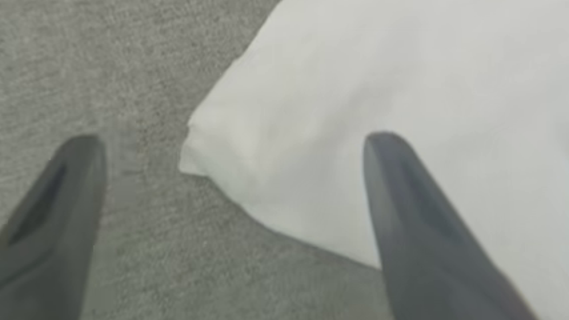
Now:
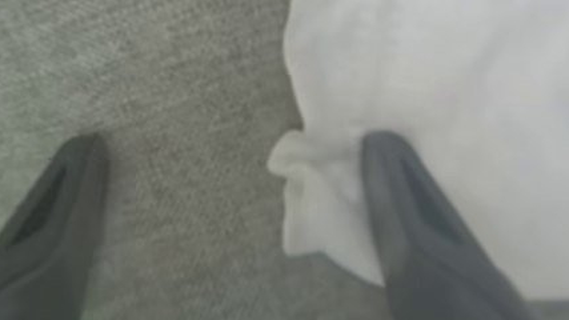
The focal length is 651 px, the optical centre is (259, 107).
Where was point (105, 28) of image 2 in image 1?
out of view
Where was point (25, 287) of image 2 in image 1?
on the gripper
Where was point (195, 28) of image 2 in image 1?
out of view
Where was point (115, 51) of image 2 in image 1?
out of view
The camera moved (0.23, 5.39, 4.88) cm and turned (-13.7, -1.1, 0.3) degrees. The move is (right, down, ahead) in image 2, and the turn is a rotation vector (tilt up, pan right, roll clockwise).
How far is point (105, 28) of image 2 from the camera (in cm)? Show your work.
In image 1: out of view, so can't triangulate
Estimated depth ≈ 9.6 cm
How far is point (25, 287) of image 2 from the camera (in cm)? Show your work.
In image 1: it moves with the camera, so can't triangulate
Estimated depth ≈ 7.5 cm
